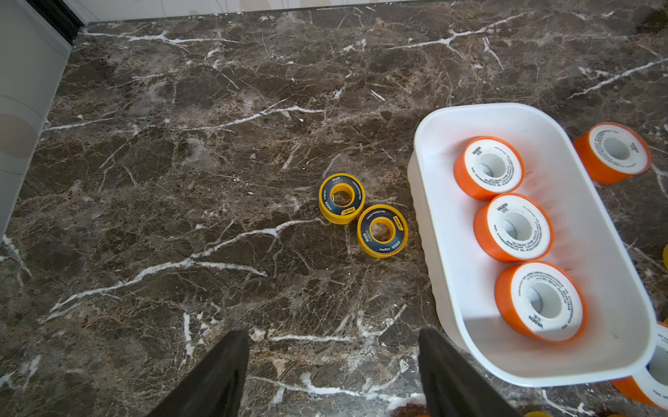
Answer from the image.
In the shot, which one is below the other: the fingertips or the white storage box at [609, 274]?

the fingertips

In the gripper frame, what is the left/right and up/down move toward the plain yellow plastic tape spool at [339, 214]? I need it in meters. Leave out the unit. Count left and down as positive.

[-0.010, 0.039]

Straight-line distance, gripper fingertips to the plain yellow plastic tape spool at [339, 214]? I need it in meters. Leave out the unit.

0.177

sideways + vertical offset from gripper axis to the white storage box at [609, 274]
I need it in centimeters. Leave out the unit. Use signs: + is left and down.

[-25.3, 5.8]

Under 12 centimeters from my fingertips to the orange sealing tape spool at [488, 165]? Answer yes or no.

no

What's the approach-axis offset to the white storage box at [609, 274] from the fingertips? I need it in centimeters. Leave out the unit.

10.1

